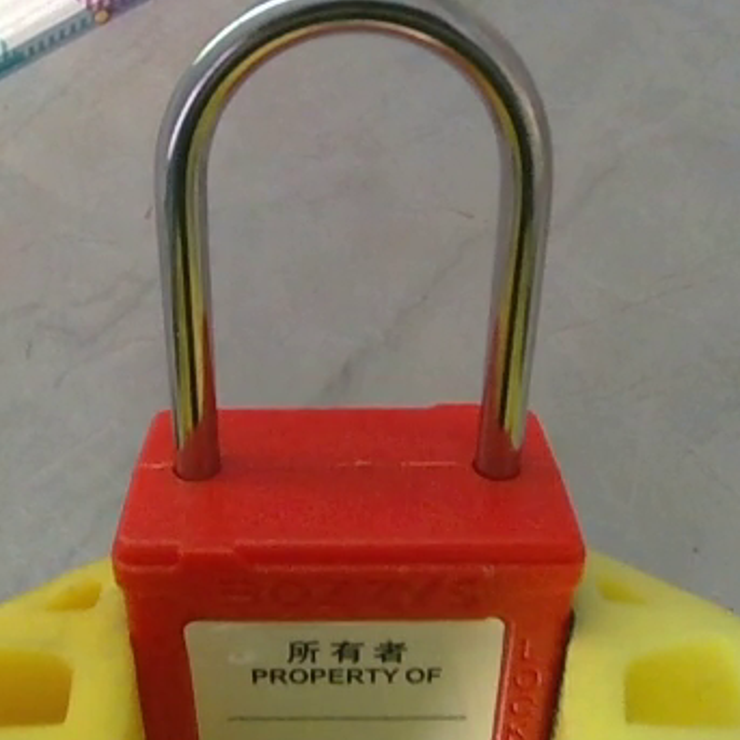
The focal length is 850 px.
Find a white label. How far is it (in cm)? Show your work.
Location: (324, 715)
Edges: (197, 713), (492, 713)
Size in pixels = 492 - 197 = 295 px
True size ≈ 2.7 cm
Distance from the camera = focal length * true size / size in pixels = 850 * 2.7 / 295 = 7.8 cm
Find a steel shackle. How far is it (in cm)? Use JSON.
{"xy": [329, 7], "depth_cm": 6.6}
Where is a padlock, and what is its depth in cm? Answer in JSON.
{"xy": [348, 579], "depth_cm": 7.1}
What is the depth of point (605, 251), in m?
0.340
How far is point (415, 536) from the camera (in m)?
0.072
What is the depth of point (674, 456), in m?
0.295
